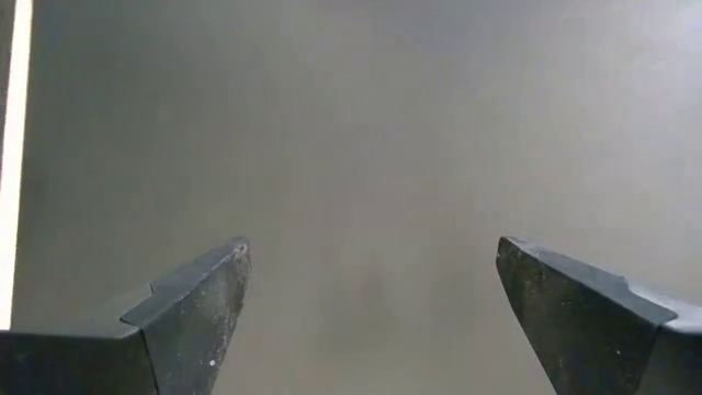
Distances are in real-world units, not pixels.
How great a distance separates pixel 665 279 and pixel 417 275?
0.499 feet

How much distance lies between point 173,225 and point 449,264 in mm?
204

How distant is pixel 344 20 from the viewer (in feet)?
0.937

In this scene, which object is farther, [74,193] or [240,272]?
[74,193]

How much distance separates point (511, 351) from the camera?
22.3 cm

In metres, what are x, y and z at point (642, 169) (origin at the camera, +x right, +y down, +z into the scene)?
(0.193, -0.019, 0.234)

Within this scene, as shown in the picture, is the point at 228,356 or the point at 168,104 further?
the point at 168,104

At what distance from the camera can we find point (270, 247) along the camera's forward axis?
25.6 centimetres

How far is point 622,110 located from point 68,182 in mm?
423

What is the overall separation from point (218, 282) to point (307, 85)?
0.222m

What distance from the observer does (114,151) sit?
0.948 ft

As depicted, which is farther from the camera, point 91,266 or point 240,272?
point 91,266

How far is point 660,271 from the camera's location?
22.1cm

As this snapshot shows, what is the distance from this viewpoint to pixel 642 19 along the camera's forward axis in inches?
9.99

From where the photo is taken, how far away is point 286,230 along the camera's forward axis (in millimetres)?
257

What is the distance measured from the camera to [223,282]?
3.42 inches

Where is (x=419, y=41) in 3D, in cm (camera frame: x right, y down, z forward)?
(5.3, -12.1, 27.3)

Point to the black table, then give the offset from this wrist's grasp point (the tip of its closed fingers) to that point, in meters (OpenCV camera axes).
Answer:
(373,165), offset (0.006, -0.043, 0.149)
